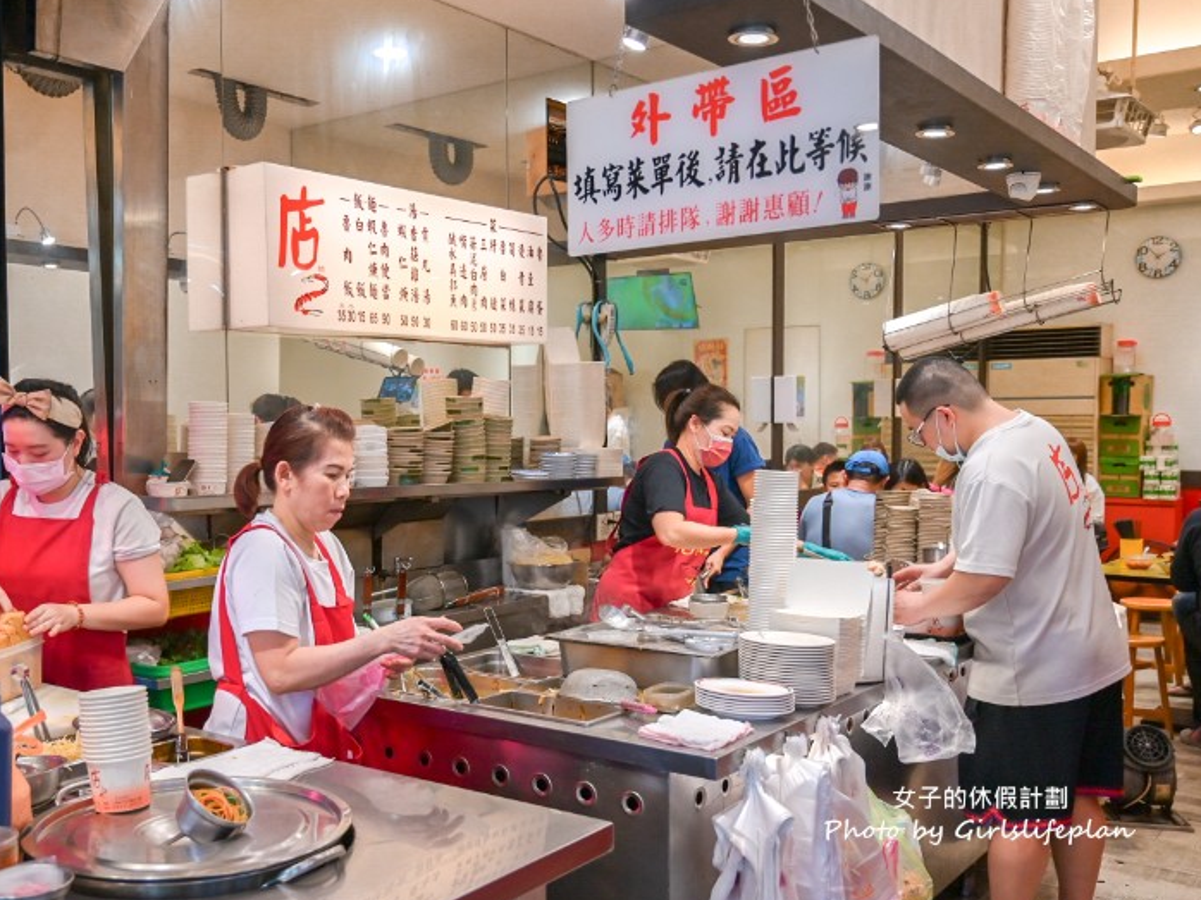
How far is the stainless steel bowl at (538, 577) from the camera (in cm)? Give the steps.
Endpoints: (511, 576), (573, 574)
Physical size ~ 31.0 cm
Size in the image = sqrt((573 - 511)**2 + (576 - 574)**2) = 62 px
Focal length ~ 1170 px
Depth = focal length * physical size / size in the image = 1170 * 31.0 / 62 = 585.0 cm
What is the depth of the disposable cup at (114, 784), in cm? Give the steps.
Endpoints: (89, 784), (151, 784)
Physical size ~ 9.8 cm
Size in the image = 151 - 89 = 62 px
Depth = focal length * physical size / size in the image = 1170 * 9.8 / 62 = 184.9 cm
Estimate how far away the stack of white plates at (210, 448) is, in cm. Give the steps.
Endpoints: (208, 400), (207, 494)
Physical size ~ 35.2 cm
Size in the image = sqrt((208 - 207)**2 + (494 - 400)**2) = 94 px
Depth = focal length * physical size / size in the image = 1170 * 35.2 / 94 = 438.1 cm
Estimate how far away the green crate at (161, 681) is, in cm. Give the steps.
Endpoints: (136, 683), (212, 677)
Physical size ~ 27.8 cm
Size in the image = sqrt((212 - 136)**2 + (683 - 677)**2) = 76 px
Depth = focal length * physical size / size in the image = 1170 * 27.8 / 76 = 428.0 cm
